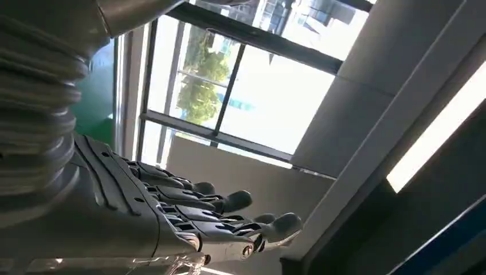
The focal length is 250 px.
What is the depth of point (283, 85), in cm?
322.3
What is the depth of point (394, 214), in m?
3.317
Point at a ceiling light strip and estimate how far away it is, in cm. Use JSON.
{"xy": [436, 138], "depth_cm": 186.9}
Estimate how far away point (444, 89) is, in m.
2.821
